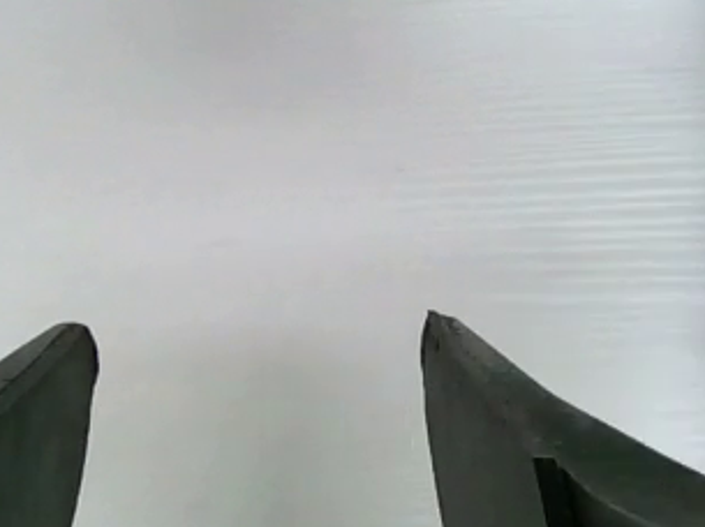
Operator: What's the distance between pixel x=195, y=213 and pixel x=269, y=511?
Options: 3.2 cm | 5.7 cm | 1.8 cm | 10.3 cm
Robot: 10.3 cm
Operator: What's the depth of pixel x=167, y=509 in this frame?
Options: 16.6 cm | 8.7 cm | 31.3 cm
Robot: 31.3 cm
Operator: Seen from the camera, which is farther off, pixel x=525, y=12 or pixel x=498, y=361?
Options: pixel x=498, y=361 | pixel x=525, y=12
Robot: pixel x=525, y=12
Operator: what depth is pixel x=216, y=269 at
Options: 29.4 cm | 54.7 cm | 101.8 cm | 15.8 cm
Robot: 29.4 cm
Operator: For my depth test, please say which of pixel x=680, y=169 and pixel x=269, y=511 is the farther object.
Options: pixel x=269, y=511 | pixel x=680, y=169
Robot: pixel x=269, y=511
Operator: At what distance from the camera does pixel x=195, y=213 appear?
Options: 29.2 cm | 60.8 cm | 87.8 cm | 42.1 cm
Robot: 29.2 cm
